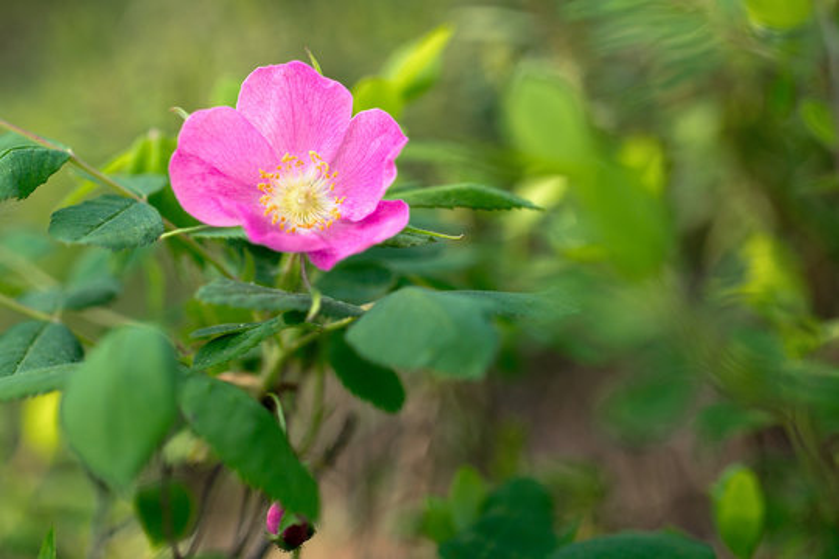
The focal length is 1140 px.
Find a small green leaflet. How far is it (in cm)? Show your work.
Position in the image: (269, 298)
Edge pixels: (198, 291), (362, 311)
Apparent span = √((362 − 198)² + (311 − 291)²) = 165 px
Real span ≈ 3.1 cm
Depth = focal length × real span ÷ apparent span = 1140 × 3.1 ÷ 165 = 21.4 cm
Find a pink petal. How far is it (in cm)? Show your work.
Position in the image: (218, 165)
Edge pixels: (210, 224), (227, 107)
Apparent span = √((227 − 210)² + (224 − 107)²) = 118 px
Real span ≈ 2.5 cm
Depth = focal length × real span ÷ apparent span = 1140 × 2.5 ÷ 118 = 24.2 cm
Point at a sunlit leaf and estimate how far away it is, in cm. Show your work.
Position in the image: (121, 402)
Edge pixels: (100, 475), (145, 326)
Apparent span = √((145 − 100)² + (475 − 326)²) = 156 px
Real span ≈ 2.5 cm
Depth = focal length × real span ÷ apparent span = 1140 × 2.5 ÷ 156 = 18.3 cm
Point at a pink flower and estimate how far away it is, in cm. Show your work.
Position in the image: (294, 166)
Edge pixels: (179, 138), (406, 204)
Apparent span = √((406 − 179)² + (204 − 138)²) = 236 px
Real span ≈ 5.1 cm
Depth = focal length × real span ÷ apparent span = 1140 × 5.1 ÷ 236 = 24.6 cm
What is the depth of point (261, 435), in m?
0.202
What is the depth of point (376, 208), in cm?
23.7
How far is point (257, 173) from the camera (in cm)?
25.2
